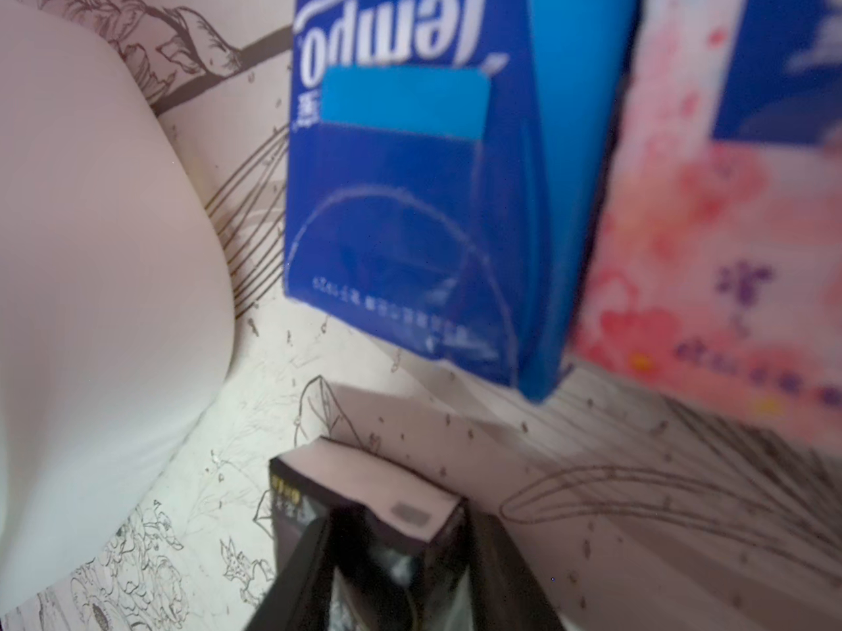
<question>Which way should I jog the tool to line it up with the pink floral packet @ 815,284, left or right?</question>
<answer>right</answer>
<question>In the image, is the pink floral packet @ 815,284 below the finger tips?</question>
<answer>no</answer>
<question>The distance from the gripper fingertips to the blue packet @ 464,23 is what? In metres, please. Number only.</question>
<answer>0.091</answer>
